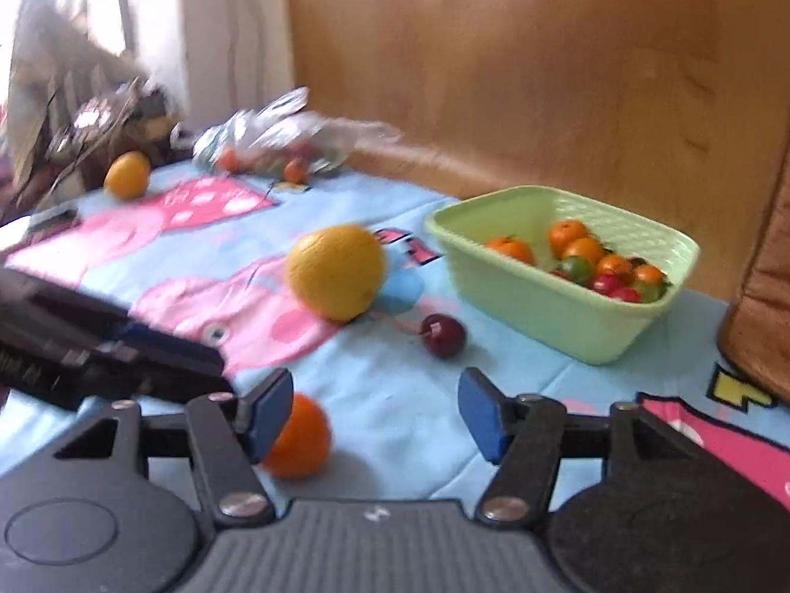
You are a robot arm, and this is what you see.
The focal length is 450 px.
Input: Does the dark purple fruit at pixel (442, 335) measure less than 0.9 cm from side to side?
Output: no
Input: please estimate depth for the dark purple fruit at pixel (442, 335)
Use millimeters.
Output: 247 mm
